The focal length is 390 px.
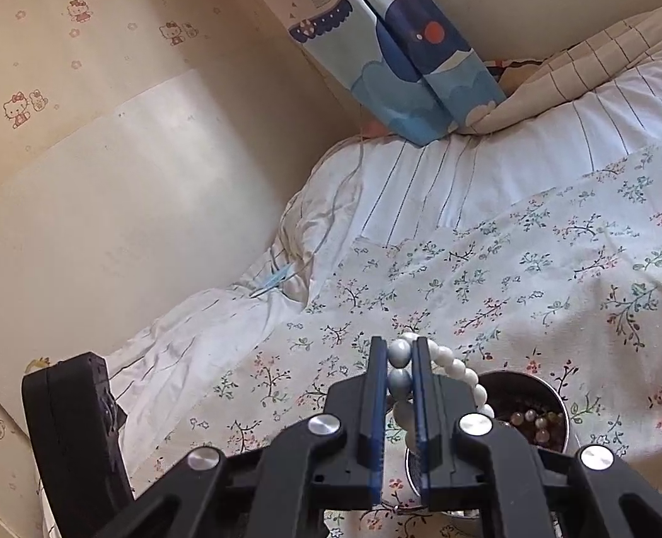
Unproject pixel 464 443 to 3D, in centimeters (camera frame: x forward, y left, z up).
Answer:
(7.1, -2.6, -3.6)

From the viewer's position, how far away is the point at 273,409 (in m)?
0.455

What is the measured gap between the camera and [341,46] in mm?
876

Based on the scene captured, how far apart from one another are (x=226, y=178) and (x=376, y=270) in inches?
21.30

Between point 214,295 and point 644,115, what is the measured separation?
820 mm

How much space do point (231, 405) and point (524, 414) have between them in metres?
0.366

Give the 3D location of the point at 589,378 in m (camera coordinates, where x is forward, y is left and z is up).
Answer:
(0.205, -0.165, -0.074)

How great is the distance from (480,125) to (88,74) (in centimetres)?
101.4

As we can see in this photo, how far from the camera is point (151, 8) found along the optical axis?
917 millimetres

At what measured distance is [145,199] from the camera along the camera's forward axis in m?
0.846

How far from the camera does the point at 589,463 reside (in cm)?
5.5

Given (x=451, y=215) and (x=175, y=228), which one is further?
(x=175, y=228)

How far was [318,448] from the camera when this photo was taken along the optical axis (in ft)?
0.240

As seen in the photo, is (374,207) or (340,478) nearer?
(340,478)

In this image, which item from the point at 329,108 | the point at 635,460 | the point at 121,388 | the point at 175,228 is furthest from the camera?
the point at 329,108

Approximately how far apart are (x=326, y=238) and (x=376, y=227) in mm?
99

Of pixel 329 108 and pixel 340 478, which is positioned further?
pixel 329 108

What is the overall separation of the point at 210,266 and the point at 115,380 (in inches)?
15.90

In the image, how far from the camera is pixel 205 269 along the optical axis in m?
0.899

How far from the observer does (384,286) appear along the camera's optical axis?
0.603 m

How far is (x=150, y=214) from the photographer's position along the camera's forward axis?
0.846m

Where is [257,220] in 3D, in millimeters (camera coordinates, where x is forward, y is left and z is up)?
(999, 194, 124)

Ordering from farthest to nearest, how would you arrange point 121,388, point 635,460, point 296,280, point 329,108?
point 329,108 → point 296,280 → point 121,388 → point 635,460
